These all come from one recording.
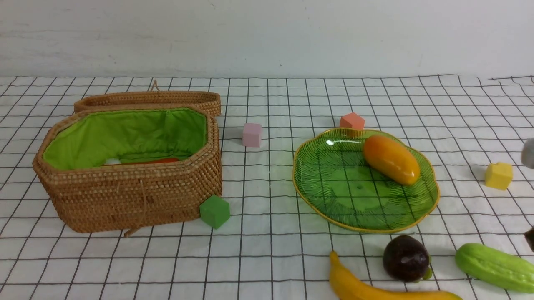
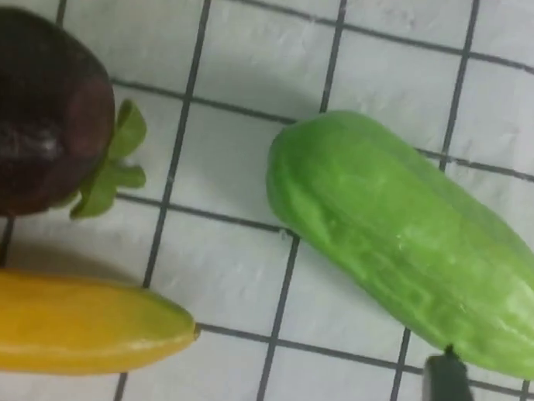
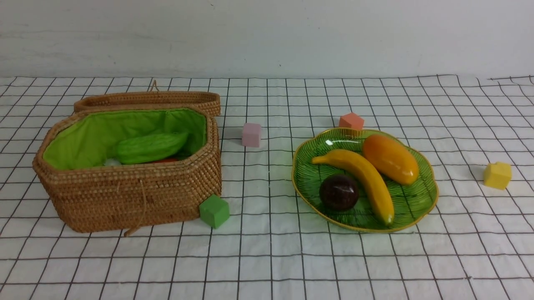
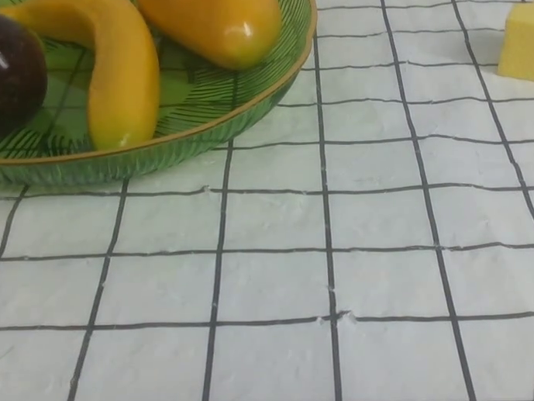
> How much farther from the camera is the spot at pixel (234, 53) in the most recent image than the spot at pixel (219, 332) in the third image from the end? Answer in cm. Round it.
14
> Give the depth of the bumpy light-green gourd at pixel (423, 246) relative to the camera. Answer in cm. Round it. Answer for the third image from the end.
21
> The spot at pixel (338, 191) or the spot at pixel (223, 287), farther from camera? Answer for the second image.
spot at pixel (223, 287)
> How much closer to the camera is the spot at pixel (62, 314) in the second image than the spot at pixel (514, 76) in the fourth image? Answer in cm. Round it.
19
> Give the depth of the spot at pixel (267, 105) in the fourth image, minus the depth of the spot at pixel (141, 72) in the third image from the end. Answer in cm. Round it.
9
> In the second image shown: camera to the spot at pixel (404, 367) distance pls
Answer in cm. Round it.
25
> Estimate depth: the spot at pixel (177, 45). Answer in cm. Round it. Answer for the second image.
26
